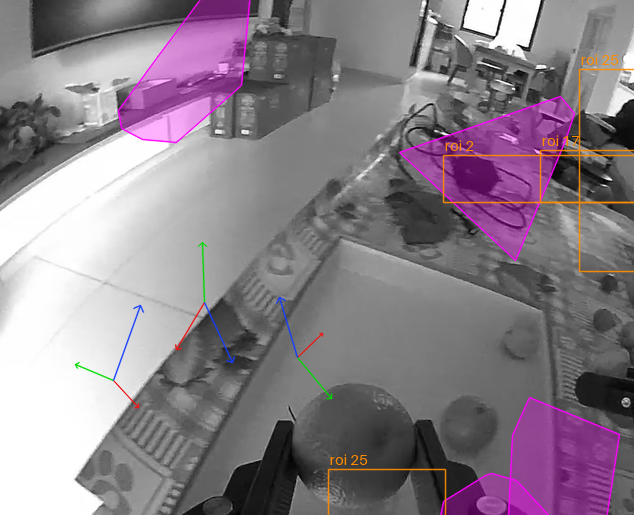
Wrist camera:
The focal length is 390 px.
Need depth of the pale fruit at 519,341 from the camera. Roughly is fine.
30 cm.

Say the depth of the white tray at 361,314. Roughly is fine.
33 cm.

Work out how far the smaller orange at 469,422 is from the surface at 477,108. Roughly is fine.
120 cm.

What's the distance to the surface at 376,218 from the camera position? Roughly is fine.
47 cm.

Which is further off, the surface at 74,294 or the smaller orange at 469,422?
The surface at 74,294.

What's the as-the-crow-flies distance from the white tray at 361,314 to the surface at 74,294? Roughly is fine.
110 cm.

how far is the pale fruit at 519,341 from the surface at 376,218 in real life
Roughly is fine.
23 cm.

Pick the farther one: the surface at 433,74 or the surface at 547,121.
The surface at 433,74.

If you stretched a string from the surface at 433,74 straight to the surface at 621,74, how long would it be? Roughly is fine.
277 cm.

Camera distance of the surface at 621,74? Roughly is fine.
326 cm.

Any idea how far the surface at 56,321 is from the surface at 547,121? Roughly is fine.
307 cm.

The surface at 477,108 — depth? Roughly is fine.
116 cm.

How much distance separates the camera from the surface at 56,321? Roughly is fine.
98 cm.

